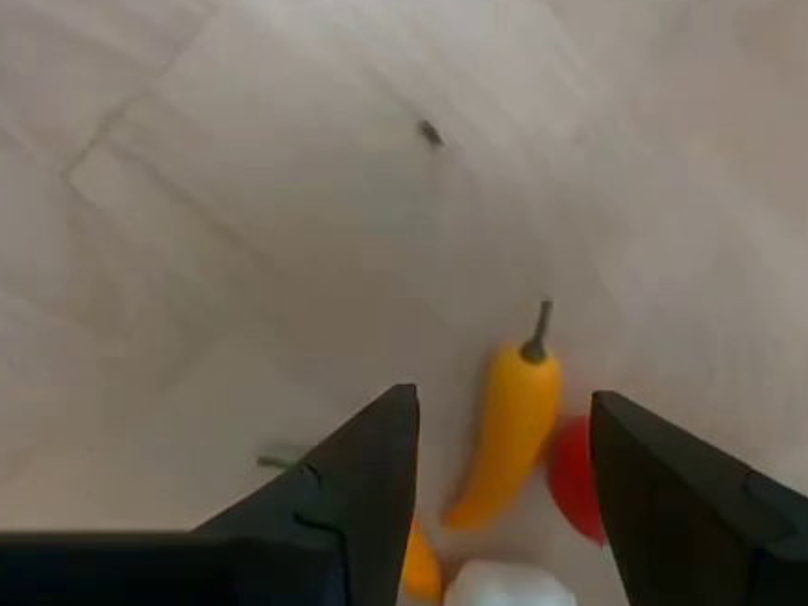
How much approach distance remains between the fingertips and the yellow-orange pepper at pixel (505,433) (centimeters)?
Something like 2.2 cm.
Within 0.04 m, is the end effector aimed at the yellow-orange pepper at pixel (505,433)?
Yes
